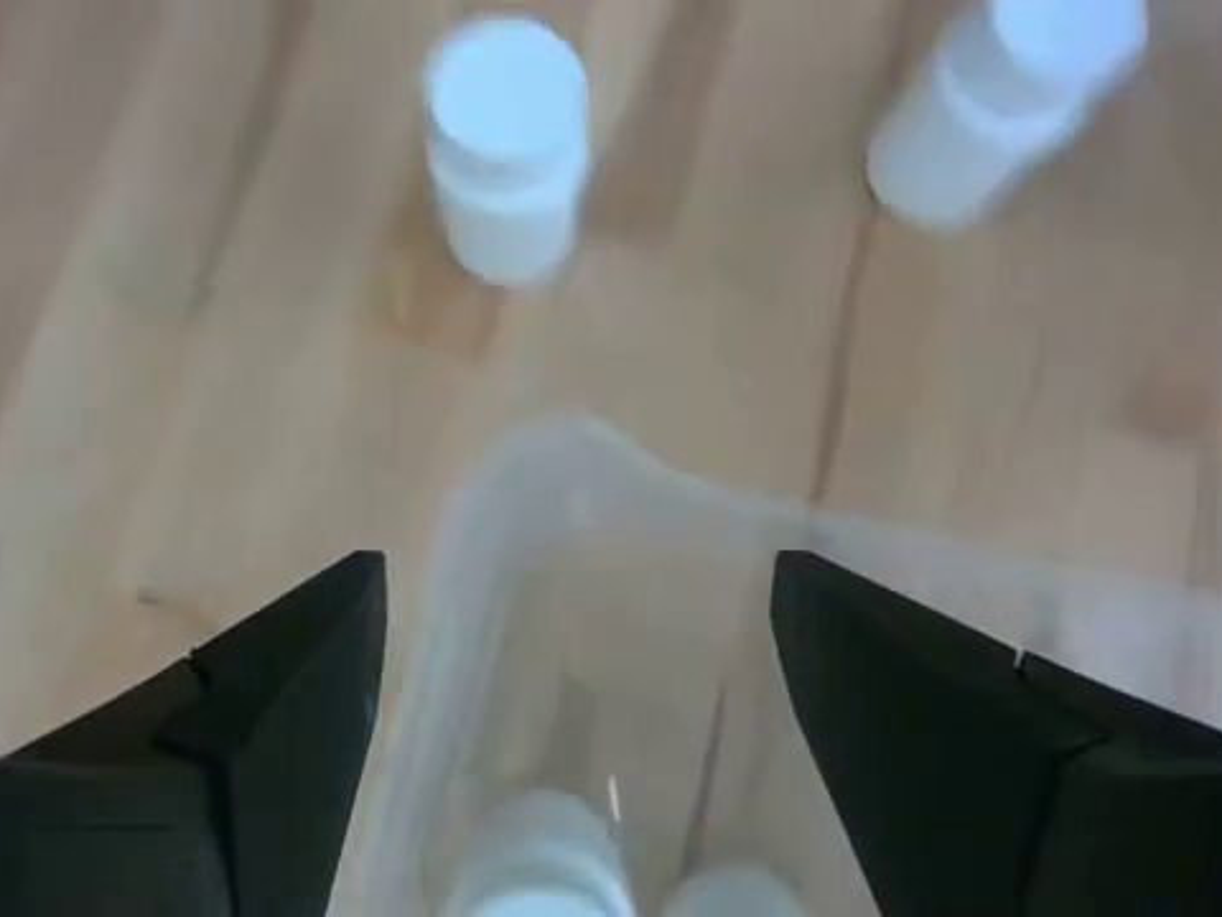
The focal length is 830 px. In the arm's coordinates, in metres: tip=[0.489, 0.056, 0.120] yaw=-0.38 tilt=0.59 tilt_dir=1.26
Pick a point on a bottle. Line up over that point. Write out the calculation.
Bottle: pixel (505, 77)
Going straight down, the gripper lands at: (575, 627)
Error right in the picture ≈ -0.016 m
Error up in the picture ≈ 0.118 m
Picture right, in the arm's axes = (cos(yaw), sin(yaw)) = (cos(-0.38), sin(-0.38)) = (0.929, -0.371)
Picture up, in the arm's axes = (-sin(yaw), cos(yaw)) = (0.371, 0.929)
Move = error right × picture right + error up × picture up = -0.016 × (0.929, -0.371) + 0.118 × (0.371, 0.929) = (0.029, 0.116) m
Target = tip + move = (0.489, 0.056) + (0.029, 0.116) = (0.518, 0.172) m
Length of the move = √(0.029² + 0.116²) = 0.120 m
Lined up before moving (within 0.02 m)? 0.120 ≥ 0.02, so no
